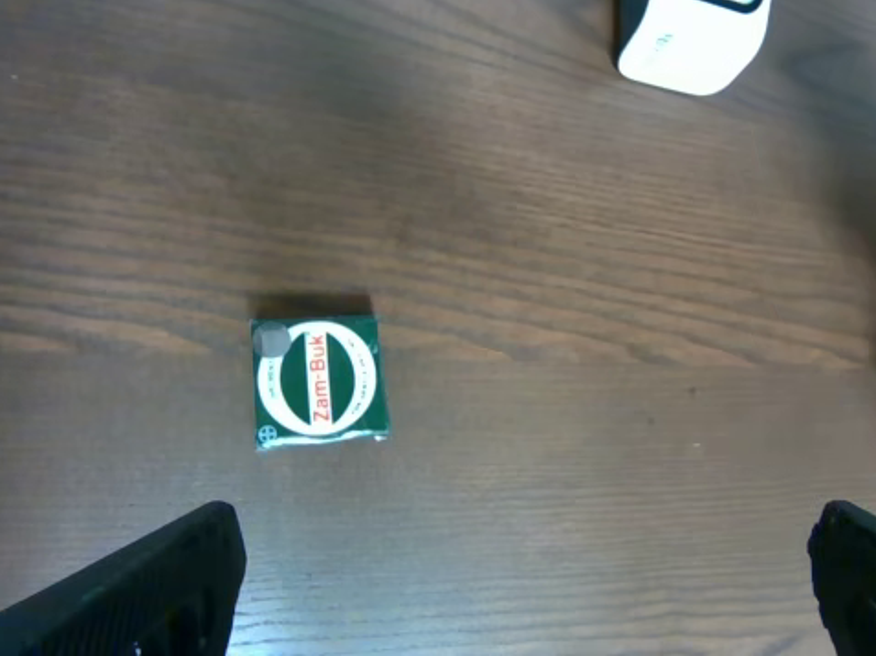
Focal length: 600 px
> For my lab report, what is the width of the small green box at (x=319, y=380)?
roughly 6.1 centimeters
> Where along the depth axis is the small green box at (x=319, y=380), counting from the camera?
Close to 29.4 centimeters.
